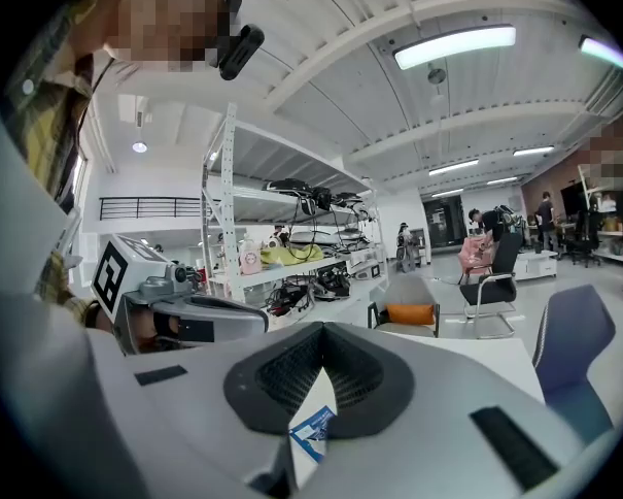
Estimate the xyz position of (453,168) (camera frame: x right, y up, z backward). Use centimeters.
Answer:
(312.4, 179.3, -240.8)

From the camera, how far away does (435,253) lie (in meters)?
4.63

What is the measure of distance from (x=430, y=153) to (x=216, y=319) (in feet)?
14.25

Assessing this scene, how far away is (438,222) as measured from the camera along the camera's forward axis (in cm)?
442.0

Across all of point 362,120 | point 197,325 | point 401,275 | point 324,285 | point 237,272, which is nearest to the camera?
point 197,325

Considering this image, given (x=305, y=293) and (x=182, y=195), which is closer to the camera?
(x=305, y=293)

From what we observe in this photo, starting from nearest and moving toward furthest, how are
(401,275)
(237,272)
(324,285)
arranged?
1. (237,272)
2. (401,275)
3. (324,285)

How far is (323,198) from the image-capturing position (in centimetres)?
100.7

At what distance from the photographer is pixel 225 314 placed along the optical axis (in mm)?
118

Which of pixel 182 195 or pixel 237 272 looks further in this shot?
pixel 182 195

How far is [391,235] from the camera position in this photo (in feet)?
16.96

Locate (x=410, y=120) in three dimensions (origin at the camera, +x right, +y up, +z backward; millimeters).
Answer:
(1534, 2051, -1732)

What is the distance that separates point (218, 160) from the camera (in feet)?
3.19

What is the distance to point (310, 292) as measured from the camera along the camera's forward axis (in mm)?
1185

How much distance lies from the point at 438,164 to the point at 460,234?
8.525ft

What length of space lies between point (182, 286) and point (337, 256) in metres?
1.09

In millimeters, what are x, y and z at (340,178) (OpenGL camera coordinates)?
(319, 797, -1636)

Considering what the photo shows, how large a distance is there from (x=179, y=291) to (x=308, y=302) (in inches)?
39.99

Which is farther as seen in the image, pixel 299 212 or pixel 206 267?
pixel 299 212

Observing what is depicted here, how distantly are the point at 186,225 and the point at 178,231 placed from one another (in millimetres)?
405

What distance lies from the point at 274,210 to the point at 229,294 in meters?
0.68

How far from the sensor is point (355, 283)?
182.0 centimetres

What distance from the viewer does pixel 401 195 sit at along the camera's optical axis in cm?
480.1
